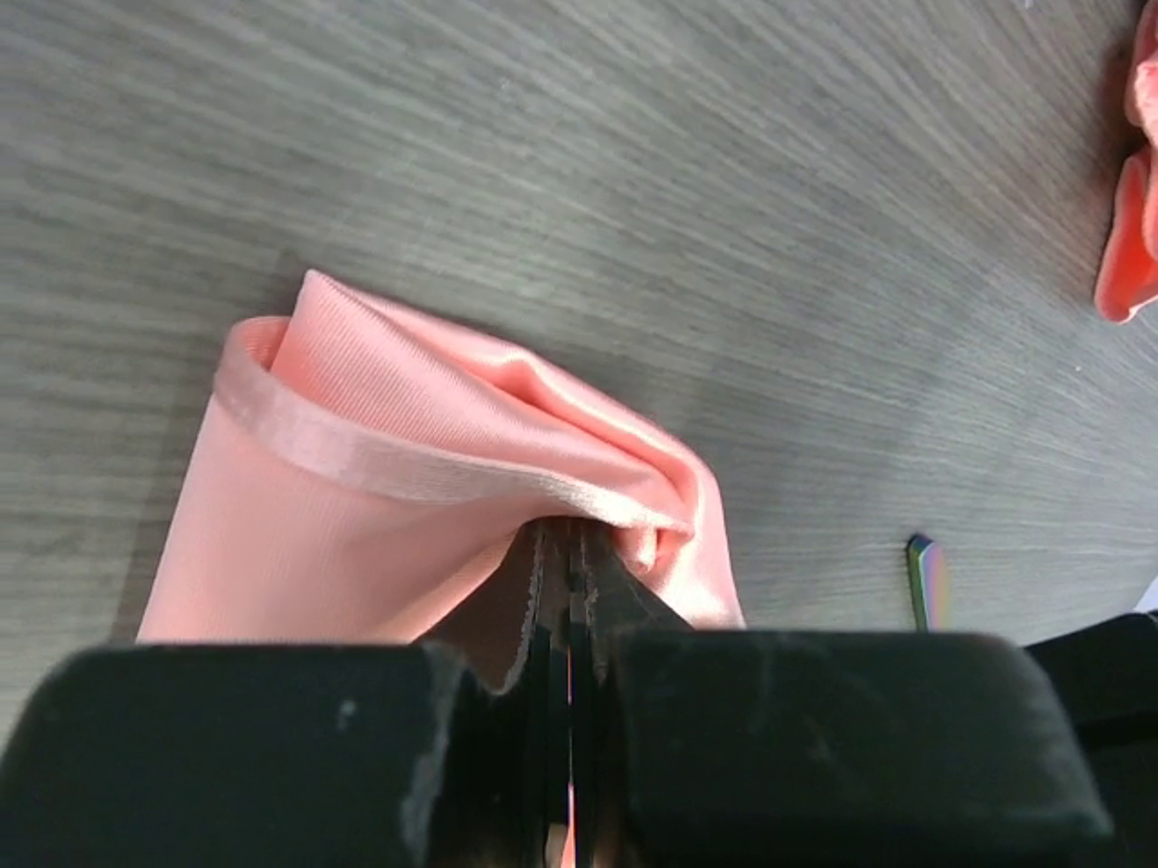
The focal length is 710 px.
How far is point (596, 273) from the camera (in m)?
0.14
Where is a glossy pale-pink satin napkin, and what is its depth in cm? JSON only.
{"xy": [380, 443], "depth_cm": 11.0}
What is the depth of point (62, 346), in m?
0.09
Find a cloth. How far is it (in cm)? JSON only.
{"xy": [1128, 279], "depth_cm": 25.5}
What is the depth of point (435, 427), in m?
0.12
